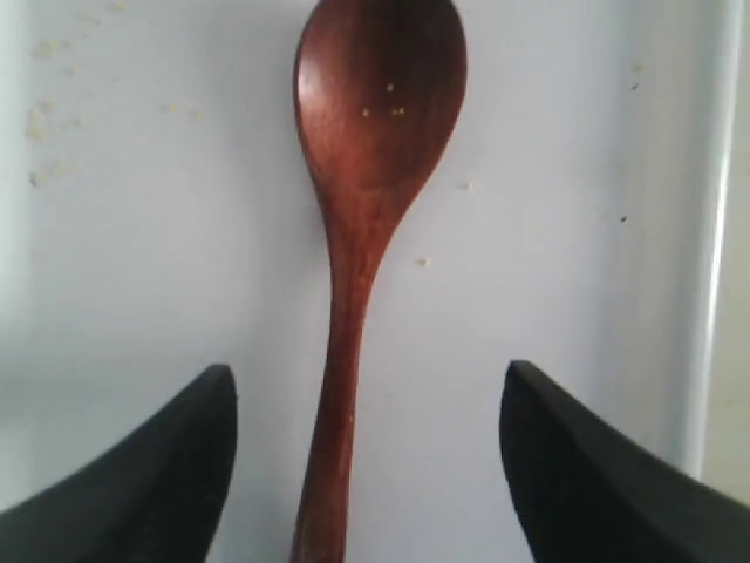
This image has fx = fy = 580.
How far must I translate sideways so my jaws align with the spoon at 381,63? In mm, please. Count right as positive. -> +3
What is the depth gap between the gripper fingertips and the spoon at 381,63, along the approach direction only? In mm, please. -> 52
Would the jaws have to travel up or down in the wrist-cam image to be aimed directly at the spoon at 381,63? -> up
